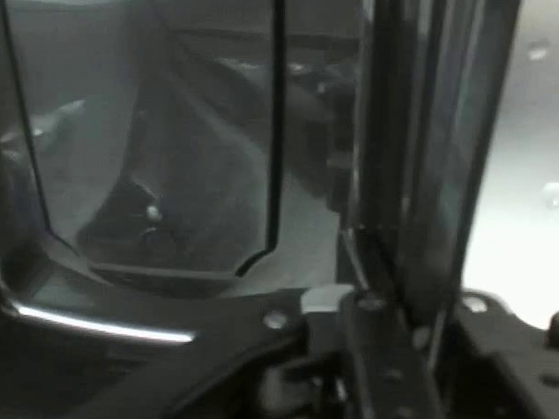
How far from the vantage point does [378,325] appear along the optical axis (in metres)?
0.120

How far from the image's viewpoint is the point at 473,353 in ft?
0.368

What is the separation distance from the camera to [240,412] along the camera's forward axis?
0.116 metres

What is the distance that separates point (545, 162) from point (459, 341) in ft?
0.206

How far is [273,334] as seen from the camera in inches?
4.55

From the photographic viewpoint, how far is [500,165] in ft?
0.543

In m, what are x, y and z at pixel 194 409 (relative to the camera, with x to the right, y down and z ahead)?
(-0.012, 0.029, 0.097)

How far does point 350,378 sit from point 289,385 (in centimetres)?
2.2

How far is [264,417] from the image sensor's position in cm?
12.4

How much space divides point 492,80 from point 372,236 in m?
0.066

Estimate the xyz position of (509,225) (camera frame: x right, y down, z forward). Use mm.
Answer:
(57, 4, 172)

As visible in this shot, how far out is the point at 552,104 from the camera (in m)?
0.157

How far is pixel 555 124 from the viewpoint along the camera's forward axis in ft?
0.520

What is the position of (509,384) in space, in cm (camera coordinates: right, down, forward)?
(3.3, 2.5, 9.8)

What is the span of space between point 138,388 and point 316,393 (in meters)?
0.038

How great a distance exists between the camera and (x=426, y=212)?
0.123 m
